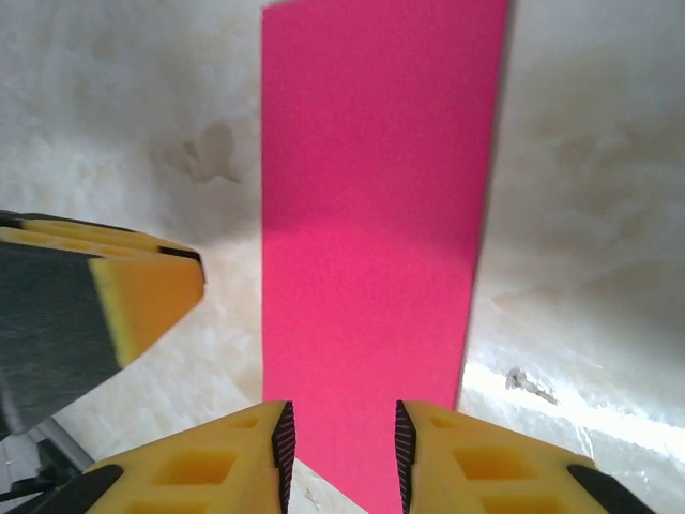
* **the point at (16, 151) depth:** 14 inches.
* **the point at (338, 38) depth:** 6 inches.
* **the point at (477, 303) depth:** 5 inches.
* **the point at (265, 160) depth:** 7 inches.
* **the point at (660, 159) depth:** 4 inches.
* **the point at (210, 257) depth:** 8 inches.
